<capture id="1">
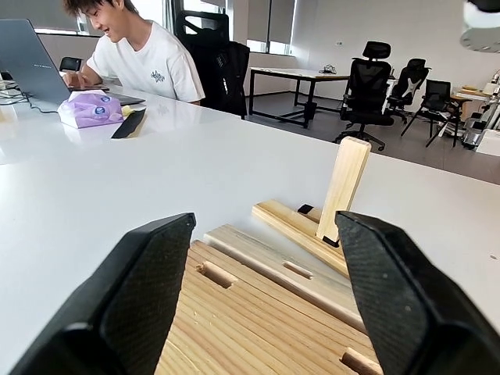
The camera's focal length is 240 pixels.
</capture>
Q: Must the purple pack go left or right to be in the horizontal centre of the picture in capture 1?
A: right
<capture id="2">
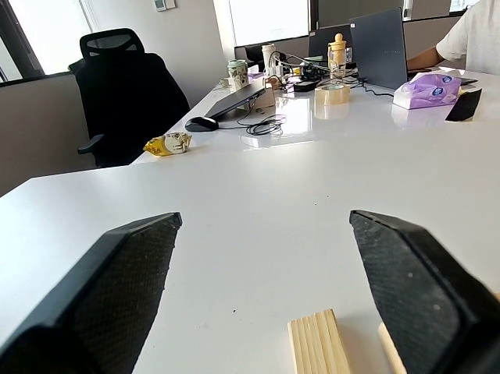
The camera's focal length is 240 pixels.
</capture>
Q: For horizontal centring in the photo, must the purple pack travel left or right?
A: left
